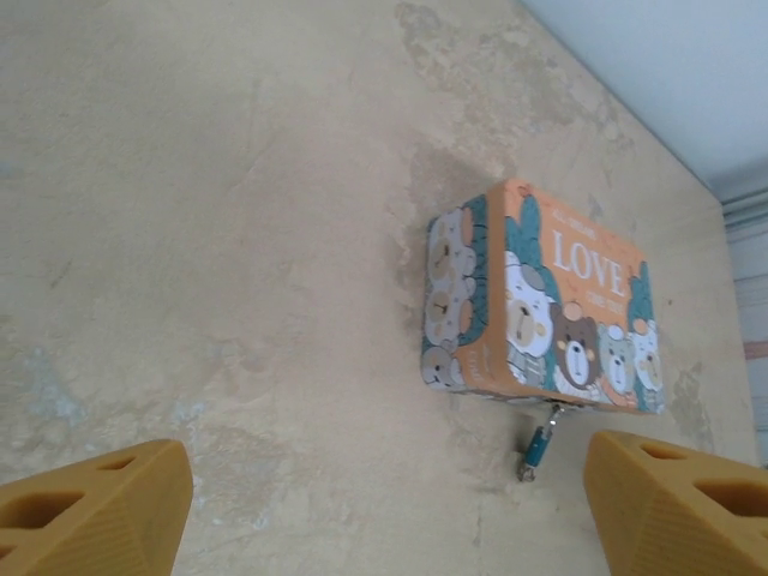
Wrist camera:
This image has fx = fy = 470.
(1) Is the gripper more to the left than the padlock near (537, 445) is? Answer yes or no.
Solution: Yes.
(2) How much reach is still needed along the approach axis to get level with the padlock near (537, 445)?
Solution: About 17.7 cm.
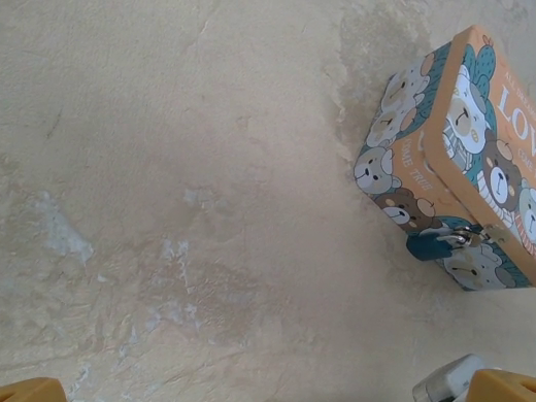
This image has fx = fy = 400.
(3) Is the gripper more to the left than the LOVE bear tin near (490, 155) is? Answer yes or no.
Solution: Yes.
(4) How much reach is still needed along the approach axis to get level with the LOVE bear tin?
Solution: About 19.4 cm.
